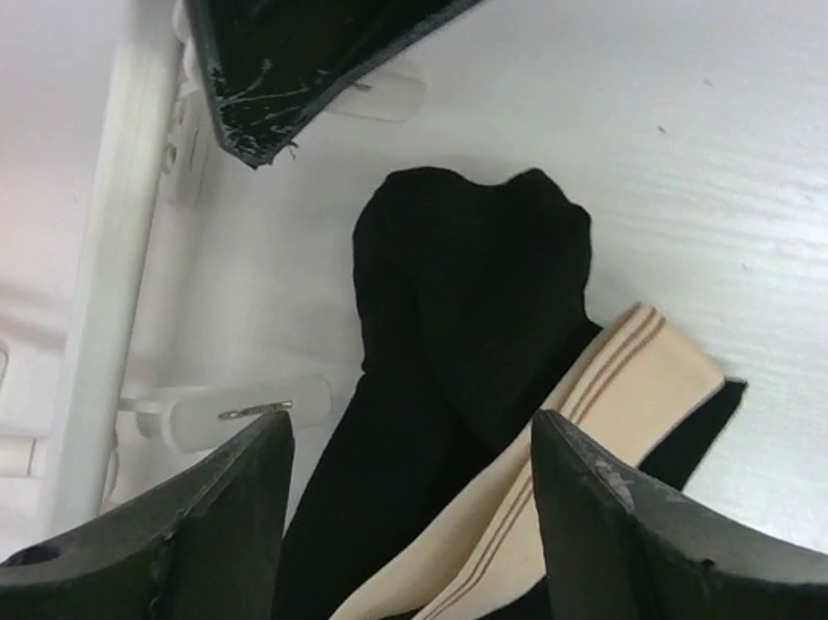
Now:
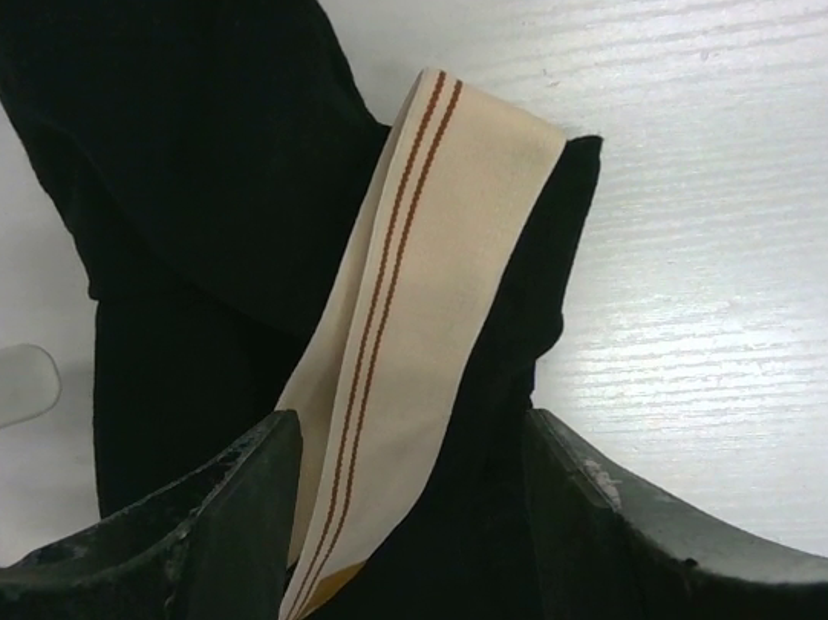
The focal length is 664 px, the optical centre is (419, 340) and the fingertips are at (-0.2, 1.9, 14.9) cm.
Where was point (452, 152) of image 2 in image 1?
[642, 362]
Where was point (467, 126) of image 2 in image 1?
[659, 349]
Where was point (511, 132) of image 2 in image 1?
[688, 362]
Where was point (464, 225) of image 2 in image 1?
[635, 409]
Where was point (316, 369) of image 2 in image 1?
[492, 478]
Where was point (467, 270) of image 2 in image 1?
[628, 437]
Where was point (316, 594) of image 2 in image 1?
out of view
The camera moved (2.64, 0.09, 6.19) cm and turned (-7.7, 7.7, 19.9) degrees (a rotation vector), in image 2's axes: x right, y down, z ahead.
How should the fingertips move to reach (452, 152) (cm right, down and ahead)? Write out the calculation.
Match in image 1: (642, 362)
Lens distortion: small
With the camera's turn undone = (642, 362) rotated by (7.7, -7.7, -19.9) degrees = (529, 214)
Parallax in x = 529 - 452 = 77 px
Pixels from centre = 529 - 419 = 110 px
Depth = (focal length · move right - pixels from centre · move ahead) / parallax = (664 · 2.64 - 110 · 6.19) / 77 = (1752.96 - 680.9) / 77 = 1072.06 / 77 = 13.9 cm
Right of the camera = (x - centre x) · depth / focal length = (452 - 419) · 13.9 / 664 = 0.7 cm
Down from the camera = (y - centre y) · depth / focal length = (152 - 340) · 13.9 / 664 = -3.9 cm
Offset = (right, down, depth) - fingertips = (0.7, -3.9, 13.9) - (-0.2, 1.9, 14.9) = (0.9, -5.8, -1.0) cm
Would closing now pinch that exact spot? no
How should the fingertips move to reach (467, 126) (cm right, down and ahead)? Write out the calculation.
Match in image 1: (659, 349)
Lens distortion: small
With the camera's turn undone = (659, 349) rotated by (7.7, -7.7, -19.9) degrees = (540, 197)
Parallax in x = 540 - 467 = 73 px
Pixels from centre = 540 - 419 = 121 px
Depth = (focal length · move right - pixels from centre · move ahead) / parallax = (664 · 2.64 - 121 · 6.19) / 73 = (1752.96 - 748.99) / 73 = 1003.97 / 73 = 13.8 cm
Right of the camera = (x - centre x) · depth / focal length = (467 - 419) · 13.8 / 664 = 1.0 cm
Down from the camera = (y - centre y) · depth / focal length = (126 - 340) · 13.8 / 664 = -4.4 cm
Offset = (right, down, depth) - fingertips = (1.0, -4.4, 13.8) - (-0.2, 1.9, 14.9) = (1.2, -6.3, -1.1) cm
Would closing now pinch that exact spot? no
